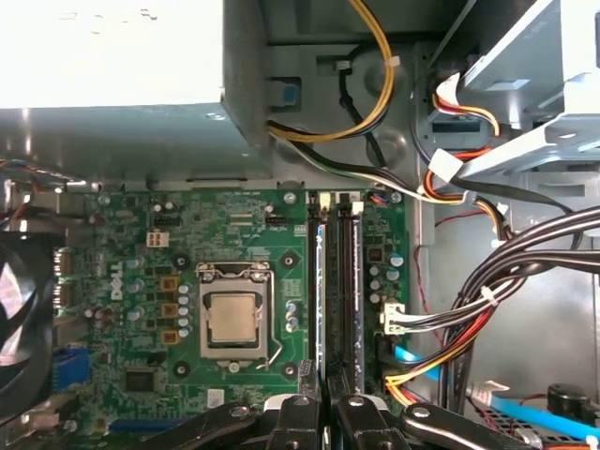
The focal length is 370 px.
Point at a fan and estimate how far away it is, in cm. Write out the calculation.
Location: (25, 253)
Edges: (31, 233), (31, 407)
Size in the image = 407 - 233 = 174 px
Real size ≈ 9.2 cm
Distance = focal length × real size / size in the image = 370 × 9.2 / 174 = 19.6 cm
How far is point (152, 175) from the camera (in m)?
0.252
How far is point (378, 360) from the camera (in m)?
0.240
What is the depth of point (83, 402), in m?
0.259
